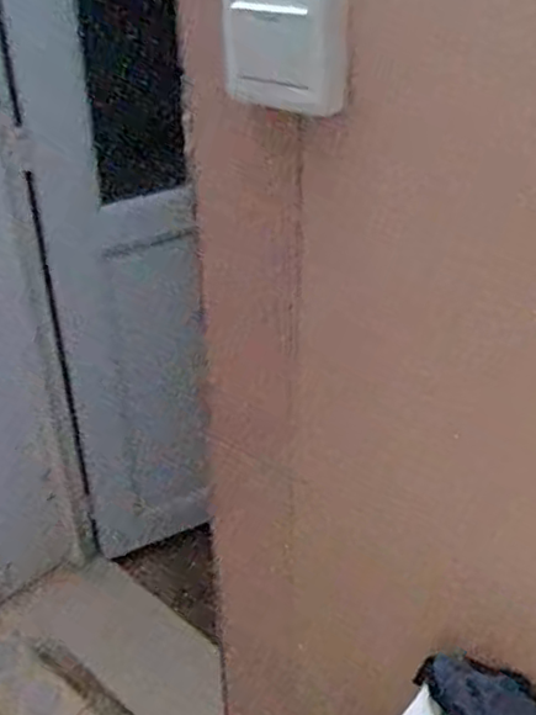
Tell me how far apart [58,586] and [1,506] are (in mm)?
232

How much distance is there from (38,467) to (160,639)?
0.441 m

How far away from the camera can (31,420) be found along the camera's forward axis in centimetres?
156.2

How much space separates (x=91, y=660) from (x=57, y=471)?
0.400 metres

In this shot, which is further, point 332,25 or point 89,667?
point 89,667

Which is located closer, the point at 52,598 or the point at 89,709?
the point at 89,709

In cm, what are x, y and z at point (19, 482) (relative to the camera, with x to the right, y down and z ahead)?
(-52.8, 26.5, 162.3)

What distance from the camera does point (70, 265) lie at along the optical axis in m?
1.355

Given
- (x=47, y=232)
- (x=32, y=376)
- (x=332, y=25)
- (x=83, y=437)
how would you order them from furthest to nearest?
(x=83, y=437), (x=32, y=376), (x=47, y=232), (x=332, y=25)

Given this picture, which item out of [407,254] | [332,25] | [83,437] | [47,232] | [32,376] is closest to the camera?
[332,25]

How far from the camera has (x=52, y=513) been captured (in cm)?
168.9

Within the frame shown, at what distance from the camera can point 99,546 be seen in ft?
5.702

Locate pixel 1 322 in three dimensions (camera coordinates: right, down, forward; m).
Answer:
(-0.457, -0.060, 1.324)

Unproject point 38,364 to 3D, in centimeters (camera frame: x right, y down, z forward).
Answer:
(-43.2, 1.3, 145.4)

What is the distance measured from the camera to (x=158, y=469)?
1.735 m

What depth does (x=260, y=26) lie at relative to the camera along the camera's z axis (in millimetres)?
509

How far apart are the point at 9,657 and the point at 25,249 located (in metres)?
0.877

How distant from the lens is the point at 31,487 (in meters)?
1.645

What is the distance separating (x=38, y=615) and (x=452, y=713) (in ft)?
4.054

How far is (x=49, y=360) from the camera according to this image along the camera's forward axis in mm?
1454

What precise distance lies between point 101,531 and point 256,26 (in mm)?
1414

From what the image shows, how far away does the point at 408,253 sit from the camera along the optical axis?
1.063 m

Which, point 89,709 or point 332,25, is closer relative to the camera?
point 332,25
